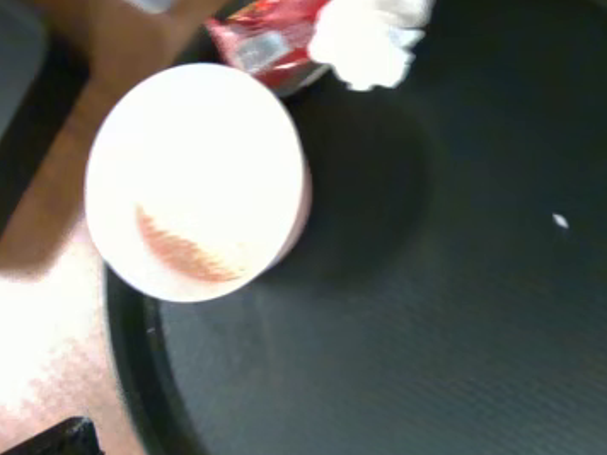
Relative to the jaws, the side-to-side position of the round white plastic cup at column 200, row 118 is 0.086 metres to the left.
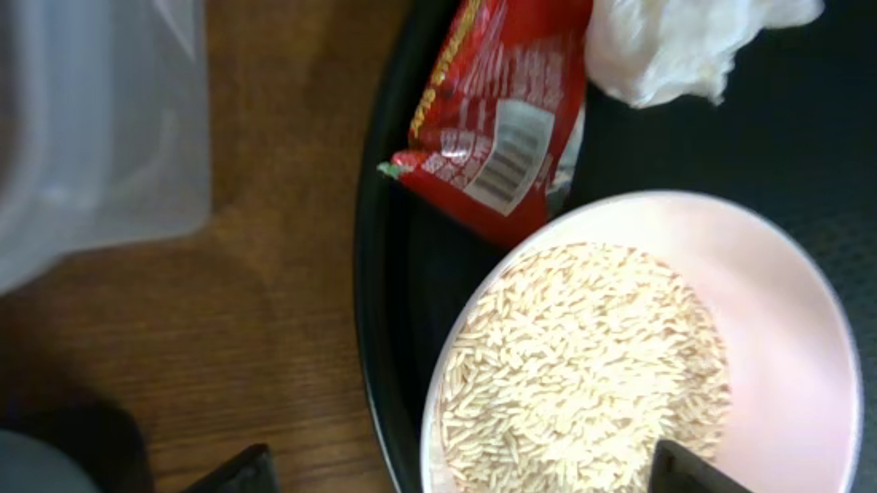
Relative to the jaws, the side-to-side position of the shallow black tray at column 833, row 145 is 0.138 metres to the right.
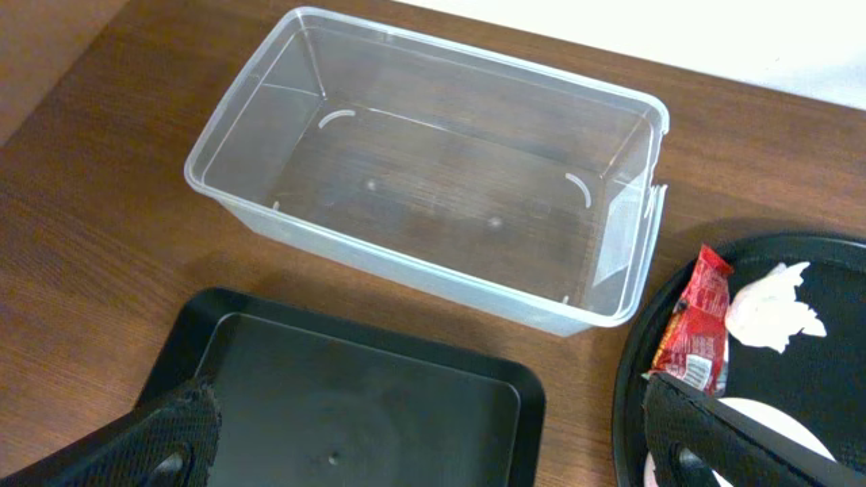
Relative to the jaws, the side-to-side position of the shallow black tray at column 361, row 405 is 0.054 metres to the left.
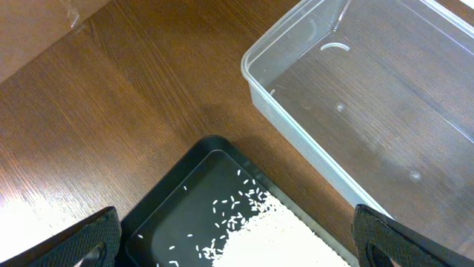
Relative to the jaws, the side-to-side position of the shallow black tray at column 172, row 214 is 0.079 metres to the left.
